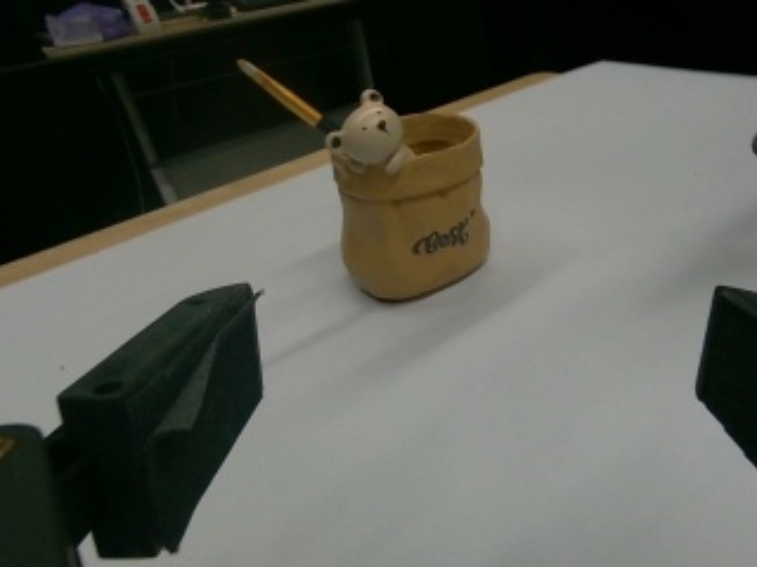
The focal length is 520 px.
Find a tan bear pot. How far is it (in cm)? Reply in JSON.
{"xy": [415, 239], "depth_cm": 25.4}
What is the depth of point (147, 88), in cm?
149.2
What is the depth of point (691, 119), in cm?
44.3
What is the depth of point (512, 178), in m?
0.39
